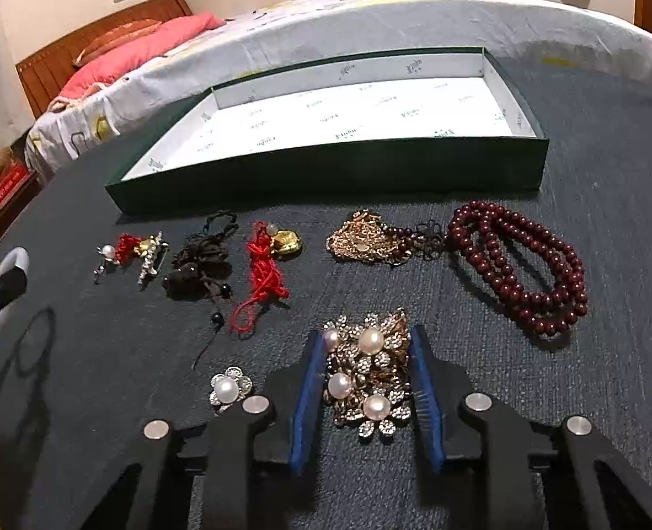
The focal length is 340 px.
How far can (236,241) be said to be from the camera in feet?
0.65

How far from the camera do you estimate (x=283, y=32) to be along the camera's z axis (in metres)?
0.52

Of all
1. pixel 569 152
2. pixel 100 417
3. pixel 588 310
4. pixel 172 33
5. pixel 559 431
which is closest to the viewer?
pixel 559 431

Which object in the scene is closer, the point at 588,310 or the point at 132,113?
the point at 588,310

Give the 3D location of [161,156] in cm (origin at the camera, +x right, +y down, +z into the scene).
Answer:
(-17.2, -10.9, 30.7)

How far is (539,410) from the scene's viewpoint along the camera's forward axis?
3.73 inches

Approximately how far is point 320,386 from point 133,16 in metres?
2.31

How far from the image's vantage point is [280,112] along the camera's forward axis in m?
0.32

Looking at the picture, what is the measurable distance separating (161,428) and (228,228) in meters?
0.15

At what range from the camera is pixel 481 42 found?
1.374ft

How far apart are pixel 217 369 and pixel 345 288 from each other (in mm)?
70

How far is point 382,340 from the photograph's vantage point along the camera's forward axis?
0.387 ft

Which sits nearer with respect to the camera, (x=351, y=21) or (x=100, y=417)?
(x=100, y=417)

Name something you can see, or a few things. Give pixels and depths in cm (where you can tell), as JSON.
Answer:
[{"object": "green box", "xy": [330, 164], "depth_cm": 18.5}, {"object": "dark red beads", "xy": [520, 266]}]

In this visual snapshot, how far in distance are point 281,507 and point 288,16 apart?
1.01 m

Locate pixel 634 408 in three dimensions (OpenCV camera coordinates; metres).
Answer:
(0.114, 0.057, 0.078)

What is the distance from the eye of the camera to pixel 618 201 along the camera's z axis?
0.14 metres

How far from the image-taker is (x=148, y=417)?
0.13 metres
